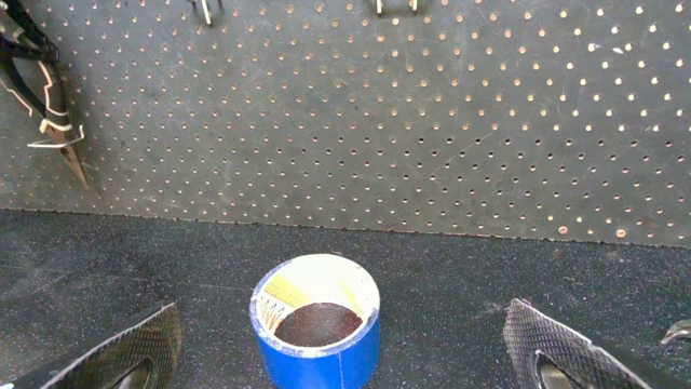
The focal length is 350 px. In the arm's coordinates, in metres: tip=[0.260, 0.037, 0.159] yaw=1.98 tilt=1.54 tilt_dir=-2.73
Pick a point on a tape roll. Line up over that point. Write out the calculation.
Tape roll: pixel (316, 318)
Where the gripper would land: below the image
Error right in the image ≈ -0.033 m
Error up in the image ≈ 0.131 m
Image right, in the arm's axes = (cos(yaw), sin(yaw)) = (cos(1.98), sin(1.98)) = (-0.398, 0.917)
Image up, in the arm's axes = (-sin(yaw), cos(yaw)) = (-0.917, -0.398)
Move = error right × image right + error up × image up = -0.033 × (-0.398, 0.917) + 0.131 × (-0.917, -0.398) = (-0.107, -0.082) m
New position = tip + move = (0.260, 0.037) + (-0.107, -0.082) = (0.153, -0.045) m
Length of the move = √((-0.107)² + (-0.082)²) = 0.135 m
Lined up before moving (within 0.02 m)? 0.135 ≥ 0.02, so no
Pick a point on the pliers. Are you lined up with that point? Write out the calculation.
Pliers: pixel (49, 103)
Where the gripper would land: below the image
Error right in the image ≈ -0.302 m
Error up in the image ≈ 0.275 m
Image right, in the arm's axes = (cos(yaw), sin(yaw)) = (cos(1.98), sin(1.98)) = (-0.398, 0.917)
Image up, in the arm's axes = (-sin(yaw), cos(yaw)) = (-0.917, -0.398)
Move = error right × image right + error up × image up = -0.302 × (-0.398, 0.917) + 0.275 × (-0.917, -0.398) = (-0.132, -0.386) m
New position = tip + move = (0.260, 0.037) + (-0.132, -0.386) = (0.128, -0.349) m
Length of the move = √((-0.132)² + (-0.386)²) = 0.408 m
Lined up (within 0.02 m)? 0.408 ≥ 0.02, so no
